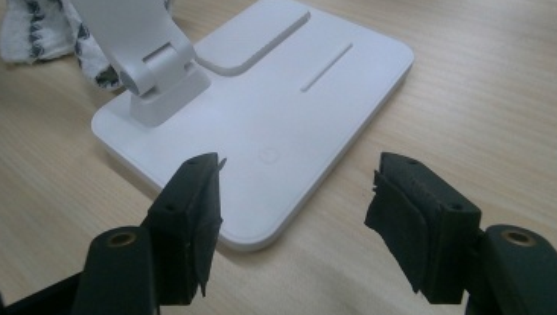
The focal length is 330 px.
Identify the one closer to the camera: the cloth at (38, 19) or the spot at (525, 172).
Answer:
The spot at (525, 172)
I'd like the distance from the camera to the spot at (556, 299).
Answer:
Around 52 millimetres
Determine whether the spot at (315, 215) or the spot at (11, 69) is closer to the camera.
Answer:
The spot at (315, 215)
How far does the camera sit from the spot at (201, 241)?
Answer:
Around 75 millimetres
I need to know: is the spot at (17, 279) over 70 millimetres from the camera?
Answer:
Yes
